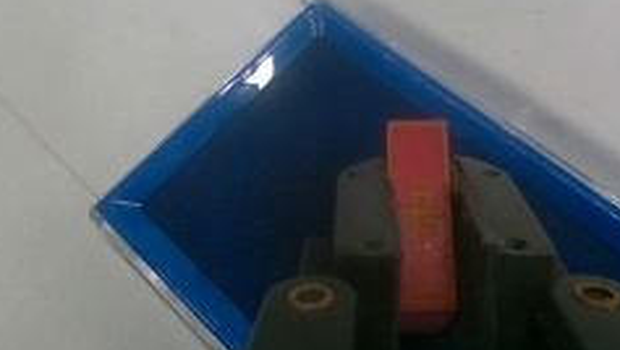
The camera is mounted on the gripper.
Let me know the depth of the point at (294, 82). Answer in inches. I'd estimate 6.0 inches.
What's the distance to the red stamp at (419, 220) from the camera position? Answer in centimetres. The camera is 9.4 centimetres from the red stamp at (419, 220).
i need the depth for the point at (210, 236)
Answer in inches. That's 5.5 inches.
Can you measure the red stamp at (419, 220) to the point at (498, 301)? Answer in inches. Estimated: 0.9 inches.
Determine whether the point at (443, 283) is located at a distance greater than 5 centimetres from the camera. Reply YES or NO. YES
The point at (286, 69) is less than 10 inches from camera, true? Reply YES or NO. YES
